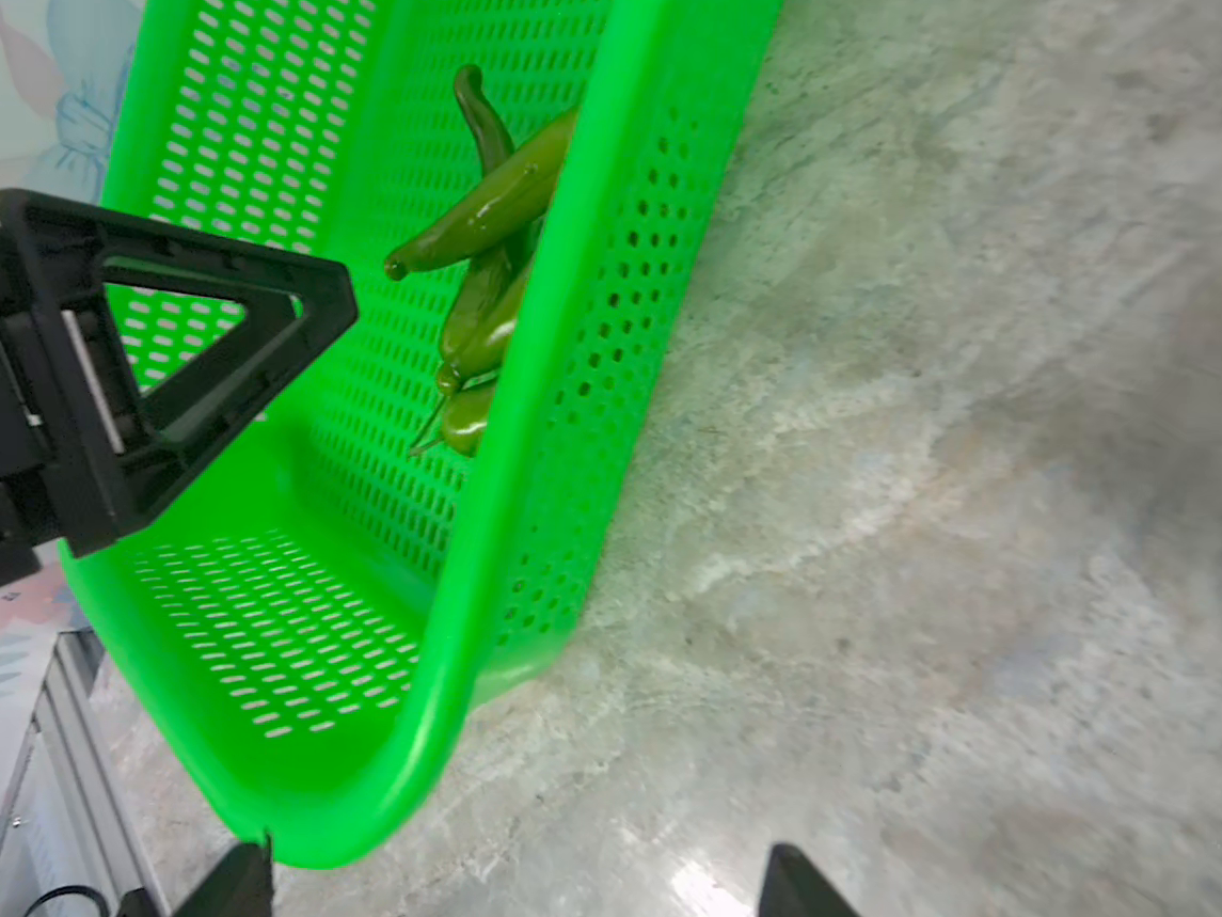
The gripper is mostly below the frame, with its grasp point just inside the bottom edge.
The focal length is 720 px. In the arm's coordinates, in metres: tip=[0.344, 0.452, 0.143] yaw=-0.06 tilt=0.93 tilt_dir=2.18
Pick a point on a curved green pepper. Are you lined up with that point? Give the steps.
Curved green pepper: pixel (511, 194)
Where the gripper would land if lowered straight down: (835, 767)
Gap right in the image ≈ -0.075 m
Gap up in the image ≈ 0.165 m
Image right, in the arm's axes = (cos(yaw), sin(yaw)) = (cos(-0.06), sin(-0.06)) = (0.998, -0.060)
Image up, in the arm's axes = (-sin(yaw), cos(yaw)) = (0.060, 0.998)
Move = gap right × image right + gap up × image up = -0.075 × (0.998, -0.060) + 0.165 × (0.060, 0.998) = (-0.065, 0.169) m
Goal = tip + move = (0.344, 0.452) + (-0.065, 0.169) = (0.279, 0.621) m
Distance to move = √((-0.065)² + 0.169²) = 0.181 m
Lined up (within 0.02 m)? 0.181 ≥ 0.02, so no
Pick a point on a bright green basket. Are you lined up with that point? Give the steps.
Bright green basket: pixel (348, 590)
Where the gripper would land if lowered straight down: (835, 767)
Gap right in the image ≈ -0.184 m
Gap up in the image ≈ 0.049 m
Image right, in the arm's axes = (cos(yaw), sin(yaw)) = (cos(-0.06), sin(-0.06)) = (0.998, -0.060)
Image up, in the arm's axes = (-sin(yaw), cos(yaw)) = (0.060, 0.998)
Move = gap right × image right + gap up × image up = -0.184 × (0.998, -0.060) + 0.049 × (0.060, 0.998) = (-0.181, 0.060) m
Goal = tip + move = (0.344, 0.452) + (-0.181, 0.060) = (0.163, 0.512) m
Distance to move = √((-0.181)² + 0.060²) = 0.191 m
Lined up (within 0.02 m)? 0.191 ≥ 0.02, so no
